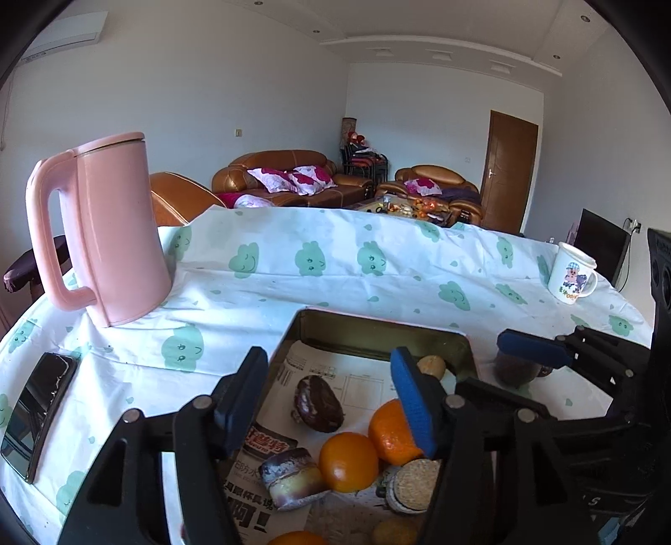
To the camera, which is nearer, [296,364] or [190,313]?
[296,364]

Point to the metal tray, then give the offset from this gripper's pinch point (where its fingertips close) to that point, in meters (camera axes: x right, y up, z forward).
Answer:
(379,329), offset (0.044, -0.001, 0.083)

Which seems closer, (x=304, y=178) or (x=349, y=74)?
(x=304, y=178)

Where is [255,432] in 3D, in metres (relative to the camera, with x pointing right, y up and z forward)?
(-0.049, -0.098, 0.148)

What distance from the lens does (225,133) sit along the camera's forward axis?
7.337 feet

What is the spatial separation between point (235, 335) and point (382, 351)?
0.141 m

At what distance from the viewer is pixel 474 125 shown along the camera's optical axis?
306.6 cm

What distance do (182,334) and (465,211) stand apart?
3501 millimetres

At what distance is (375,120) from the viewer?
3826 mm

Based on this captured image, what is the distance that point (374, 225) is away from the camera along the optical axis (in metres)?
0.403

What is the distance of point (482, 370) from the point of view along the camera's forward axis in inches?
8.46

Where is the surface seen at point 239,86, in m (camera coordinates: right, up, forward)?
(-0.989, 2.228, 2.079)

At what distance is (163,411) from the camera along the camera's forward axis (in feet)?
0.497

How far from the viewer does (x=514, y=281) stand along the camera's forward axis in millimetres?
388

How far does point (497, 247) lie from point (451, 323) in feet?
0.816

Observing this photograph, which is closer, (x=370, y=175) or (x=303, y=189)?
(x=303, y=189)

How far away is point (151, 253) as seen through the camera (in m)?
0.258

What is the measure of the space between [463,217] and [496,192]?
1319 millimetres

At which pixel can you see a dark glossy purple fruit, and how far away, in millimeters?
[319, 404], 149 millimeters
